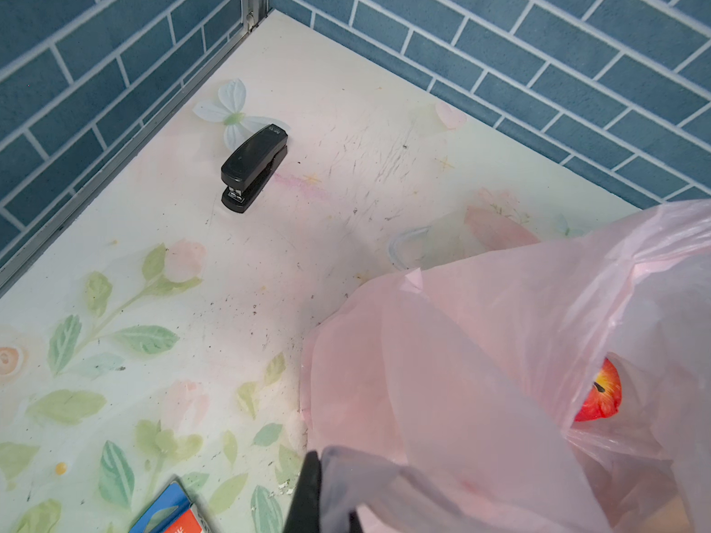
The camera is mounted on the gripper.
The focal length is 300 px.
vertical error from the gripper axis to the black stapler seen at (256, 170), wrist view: 4.5cm up
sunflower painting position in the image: no sunflower painting visible
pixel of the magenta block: not in this picture
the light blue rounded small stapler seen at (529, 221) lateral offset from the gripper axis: can't see any light blue rounded small stapler
